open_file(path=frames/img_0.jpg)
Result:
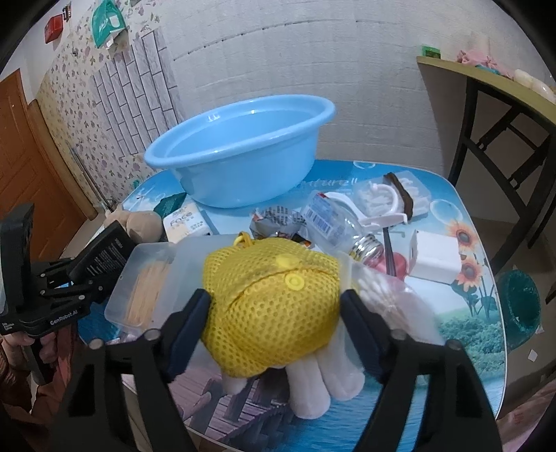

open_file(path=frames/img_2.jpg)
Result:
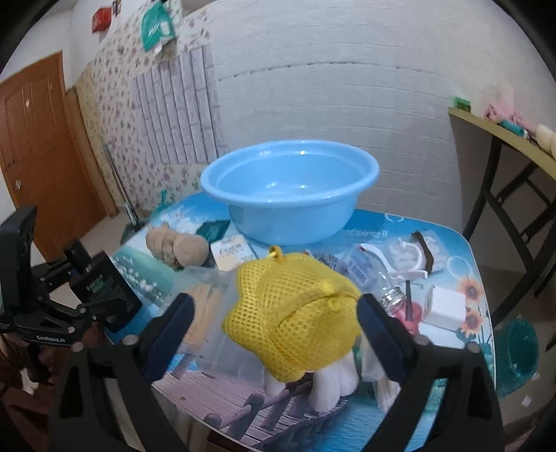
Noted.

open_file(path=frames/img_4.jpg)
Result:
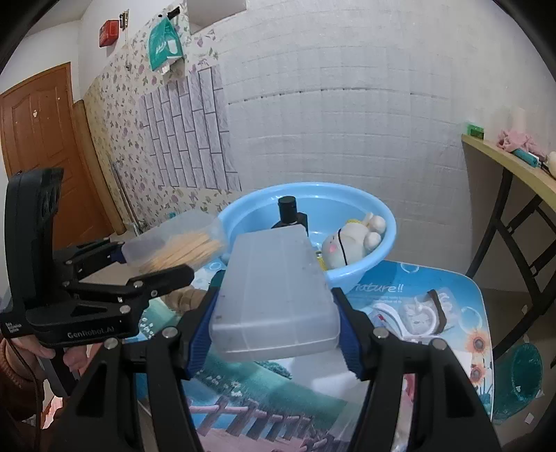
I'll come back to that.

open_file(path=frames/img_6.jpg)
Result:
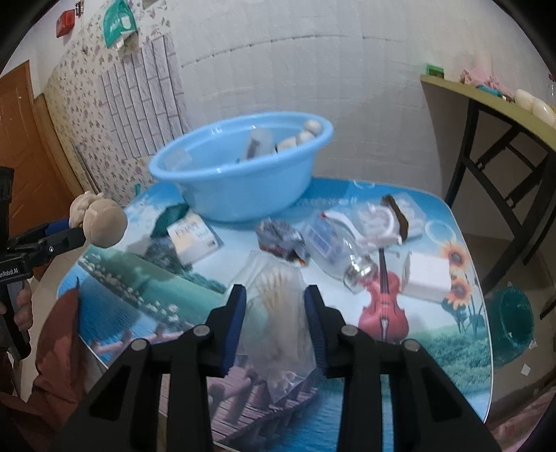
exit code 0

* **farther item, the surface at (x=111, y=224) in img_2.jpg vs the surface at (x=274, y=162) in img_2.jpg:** The surface at (x=111, y=224) in img_2.jpg
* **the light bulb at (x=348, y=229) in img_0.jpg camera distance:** 16.1 cm
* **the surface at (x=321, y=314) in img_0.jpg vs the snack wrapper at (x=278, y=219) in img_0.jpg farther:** The snack wrapper at (x=278, y=219) in img_0.jpg
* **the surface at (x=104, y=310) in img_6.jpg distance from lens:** 18.4 cm
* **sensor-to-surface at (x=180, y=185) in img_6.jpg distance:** 21.7 cm
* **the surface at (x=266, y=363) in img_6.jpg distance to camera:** 10.7 cm
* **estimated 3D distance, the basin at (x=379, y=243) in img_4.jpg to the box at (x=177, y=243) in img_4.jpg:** 21.1 cm
